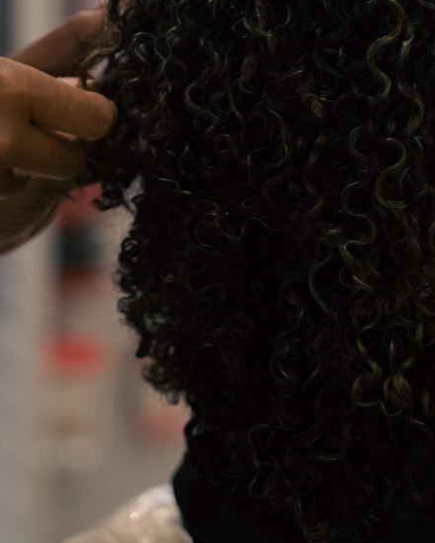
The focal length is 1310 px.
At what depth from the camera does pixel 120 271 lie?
3.84 ft

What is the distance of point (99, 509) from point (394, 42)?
3198mm

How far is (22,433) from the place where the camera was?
337 cm

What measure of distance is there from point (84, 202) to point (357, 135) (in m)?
2.02

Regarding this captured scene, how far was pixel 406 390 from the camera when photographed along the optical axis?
0.96 m

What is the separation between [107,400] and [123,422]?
0.15 m

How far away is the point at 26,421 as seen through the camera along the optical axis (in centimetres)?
335

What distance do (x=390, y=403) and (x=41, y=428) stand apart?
2696 millimetres

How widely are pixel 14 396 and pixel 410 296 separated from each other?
254 cm

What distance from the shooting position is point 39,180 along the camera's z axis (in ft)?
4.38

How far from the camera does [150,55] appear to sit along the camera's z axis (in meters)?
1.06

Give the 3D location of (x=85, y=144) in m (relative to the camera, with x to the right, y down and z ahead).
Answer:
(-0.12, -0.11, 1.18)

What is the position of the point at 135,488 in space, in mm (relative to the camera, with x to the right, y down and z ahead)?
(-244, 655, 4035)

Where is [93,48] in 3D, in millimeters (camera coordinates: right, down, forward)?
(-112, -203, 1196)

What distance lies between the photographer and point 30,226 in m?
1.44

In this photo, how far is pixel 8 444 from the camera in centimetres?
346

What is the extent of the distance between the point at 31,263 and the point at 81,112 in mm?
2214

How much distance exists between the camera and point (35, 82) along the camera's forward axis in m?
1.07
